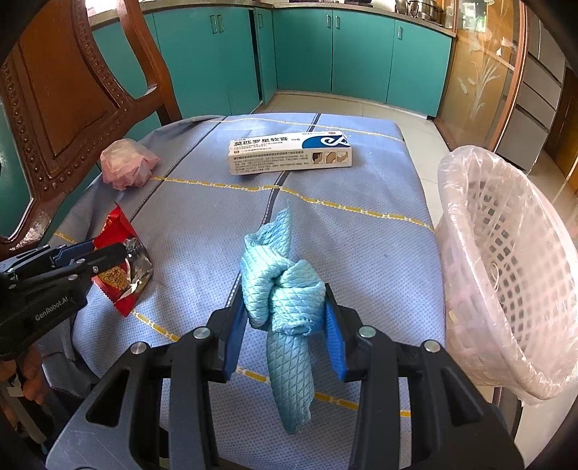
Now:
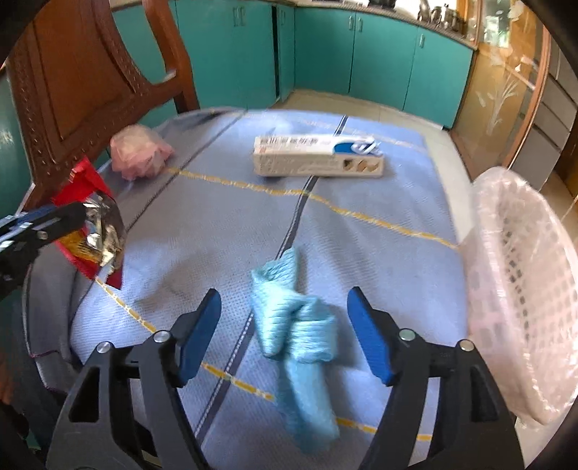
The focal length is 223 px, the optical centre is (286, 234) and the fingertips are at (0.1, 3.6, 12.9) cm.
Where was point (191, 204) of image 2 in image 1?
[176, 206]
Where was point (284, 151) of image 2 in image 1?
[256, 151]
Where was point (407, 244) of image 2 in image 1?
[377, 225]
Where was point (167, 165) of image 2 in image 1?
[153, 173]
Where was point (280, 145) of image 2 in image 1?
[253, 145]
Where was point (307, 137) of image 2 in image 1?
[278, 136]
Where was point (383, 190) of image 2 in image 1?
[353, 178]
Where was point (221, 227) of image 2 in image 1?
[202, 223]
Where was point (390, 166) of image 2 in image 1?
[360, 155]
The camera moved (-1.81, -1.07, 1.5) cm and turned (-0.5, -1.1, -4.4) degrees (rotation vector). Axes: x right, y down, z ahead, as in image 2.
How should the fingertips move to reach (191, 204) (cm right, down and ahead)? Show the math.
Match in image 1: (176, 206)
Lens distortion: small
With the camera's turn undone = (176, 206) rotated by (0.5, 1.1, 4.4) degrees = (184, 196)
Parallax in y = 196 - 204 = -8 px, too small to triangulate
Depth ≈ 20.5 cm
Right of the camera ≈ -9.3 cm
Down from the camera ≈ -3.0 cm
From the fingertips = (right, down, depth) - fingertips = (-9.3, -3.0, 20.5) - (0.1, 3.6, 12.9) = (-9.4, -6.6, 7.6) cm
If I closed now, would that point be between the fingertips? no
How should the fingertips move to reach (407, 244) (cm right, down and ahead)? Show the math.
Match in image 1: (377, 225)
Lens distortion: too large to triangulate
Depth ≈ 16.3 cm
Right of the camera ≈ 10.0 cm
Down from the camera ≈ 0.8 cm
From the fingertips = (right, down, depth) - fingertips = (10.0, 0.8, 16.3) - (0.1, 3.6, 12.9) = (9.9, -2.8, 3.4) cm
If I closed now, would that point be between the fingertips? no
